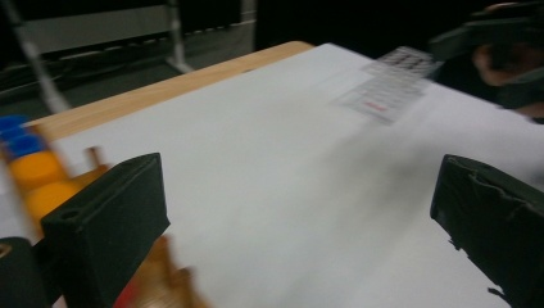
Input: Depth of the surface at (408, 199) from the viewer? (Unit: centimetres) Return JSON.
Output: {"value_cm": 32.8}
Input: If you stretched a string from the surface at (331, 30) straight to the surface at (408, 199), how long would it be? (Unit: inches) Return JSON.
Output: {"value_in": 44.8}
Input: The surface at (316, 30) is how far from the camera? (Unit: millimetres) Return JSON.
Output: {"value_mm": 1366}
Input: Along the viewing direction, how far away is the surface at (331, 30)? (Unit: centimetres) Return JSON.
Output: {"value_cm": 127.4}
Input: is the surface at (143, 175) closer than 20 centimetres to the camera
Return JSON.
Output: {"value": true}
